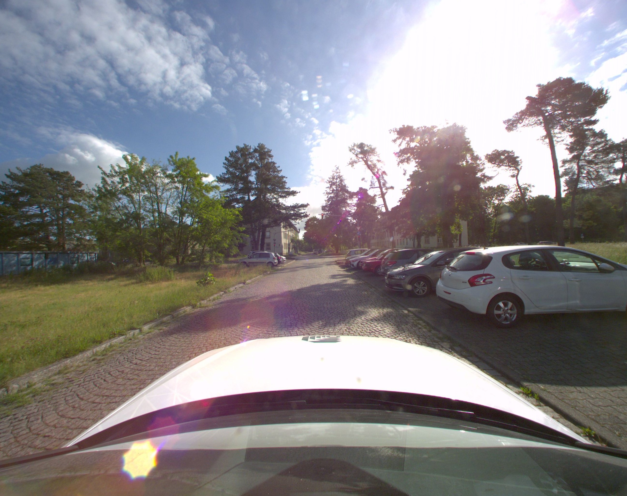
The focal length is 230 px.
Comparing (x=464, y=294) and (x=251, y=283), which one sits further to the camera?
(x=251, y=283)

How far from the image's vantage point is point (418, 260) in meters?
8.61

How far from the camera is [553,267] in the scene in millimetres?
4452

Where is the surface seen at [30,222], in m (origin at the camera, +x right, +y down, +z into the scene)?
(-50.64, -4.24, 41.38)

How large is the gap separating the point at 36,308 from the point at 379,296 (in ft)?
34.0

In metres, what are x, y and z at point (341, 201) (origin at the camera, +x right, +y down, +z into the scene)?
(6.21, -11.60, 61.23)

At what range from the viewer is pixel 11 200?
128 feet

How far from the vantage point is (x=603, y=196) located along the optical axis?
40.8 metres

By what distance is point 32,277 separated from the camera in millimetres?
13380

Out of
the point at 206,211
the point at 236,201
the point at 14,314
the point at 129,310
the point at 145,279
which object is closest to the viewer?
the point at 129,310

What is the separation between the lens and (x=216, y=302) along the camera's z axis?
7.55 meters

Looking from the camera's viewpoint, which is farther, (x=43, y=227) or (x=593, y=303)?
(x=43, y=227)

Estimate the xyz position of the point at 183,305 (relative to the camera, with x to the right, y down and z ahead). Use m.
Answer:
(-3.90, 1.67, 6.80)

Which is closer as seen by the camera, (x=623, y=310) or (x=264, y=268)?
(x=623, y=310)

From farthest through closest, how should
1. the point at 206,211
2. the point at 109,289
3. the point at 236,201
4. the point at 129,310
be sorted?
1. the point at 236,201
2. the point at 206,211
3. the point at 109,289
4. the point at 129,310

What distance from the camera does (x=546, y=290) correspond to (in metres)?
4.38

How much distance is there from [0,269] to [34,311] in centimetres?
1249

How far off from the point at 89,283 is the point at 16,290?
2452 mm

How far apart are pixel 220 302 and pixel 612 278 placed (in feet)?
30.4

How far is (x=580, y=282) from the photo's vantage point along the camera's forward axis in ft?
14.3

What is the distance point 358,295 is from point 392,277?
128cm

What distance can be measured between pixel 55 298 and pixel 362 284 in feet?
39.3

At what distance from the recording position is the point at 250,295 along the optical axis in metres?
8.48
